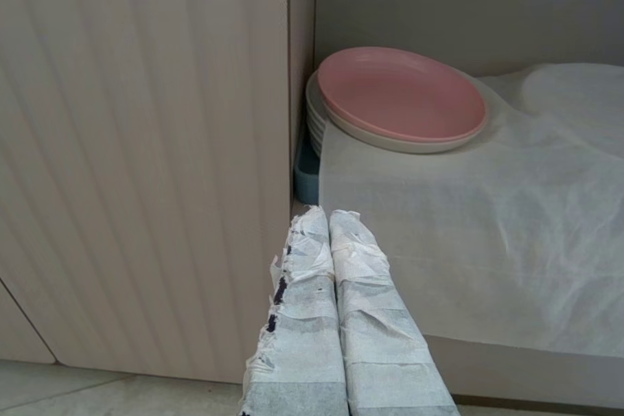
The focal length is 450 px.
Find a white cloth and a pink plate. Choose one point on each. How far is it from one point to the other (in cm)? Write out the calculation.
White cloth: pixel (550, 228), depth ≈ 48.6 cm
Pink plate: pixel (397, 93), depth ≈ 56.9 cm
Offset in the image plane ≈ 22.8 cm
Depth offset = 56.9 − 48.6 = 8.3 cm
Straight-line distance = √(offset in the image plane² + depth offset²) = √(22.8² + 8.3²) = 24.3 cm
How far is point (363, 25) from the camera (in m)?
0.711
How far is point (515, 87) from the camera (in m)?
0.601
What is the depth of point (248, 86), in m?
0.388
